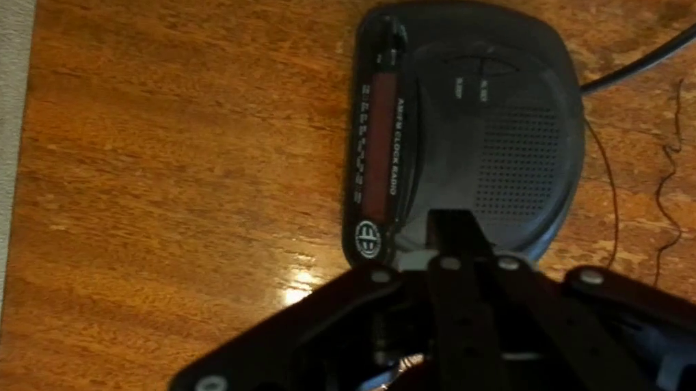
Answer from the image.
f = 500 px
Q1. Does the dotted speaker grille lie within pixel columns 0 to width / 2?
A1. no

Q2. Compared with panning right, does panning the camera left carry more or less chance of the dotted speaker grille blocking the middle of the view?
A2. less

